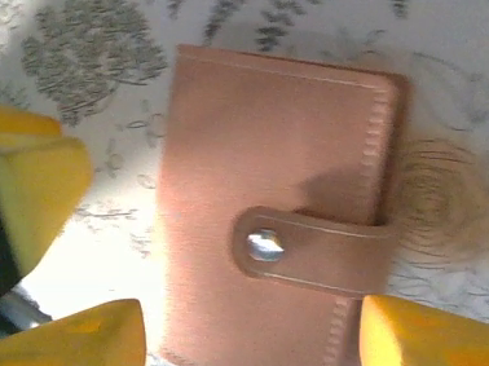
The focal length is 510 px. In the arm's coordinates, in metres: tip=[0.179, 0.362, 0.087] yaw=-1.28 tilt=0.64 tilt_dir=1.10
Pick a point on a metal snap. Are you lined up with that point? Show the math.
Metal snap: at (265, 245)
Where the gripper would land if lowered straight down: (340, 256)
Error right in the image ≈ -0.021 m
Error up in the image ≈ 0.002 m
Image right, in the arm's axes = (cos(yaw), sin(yaw)) = (cos(-1.28), sin(-1.28)) = (0.287, -0.958)
Image up, in the arm's axes = (-sin(yaw), cos(yaw)) = (0.958, 0.287)
Move = error right · image right + error up · image up = -0.021 · (0.287, -0.958) + 0.002 · (0.958, 0.287) = (-0.004, 0.021) m
New position = tip + move = (0.179, 0.362) + (-0.004, 0.021) = (0.175, 0.383) m
Distance to move = √((-0.004)² + 0.021²) = 0.021 m
Lined up (within 0.02 m)? 0.021 ≥ 0.02, so no
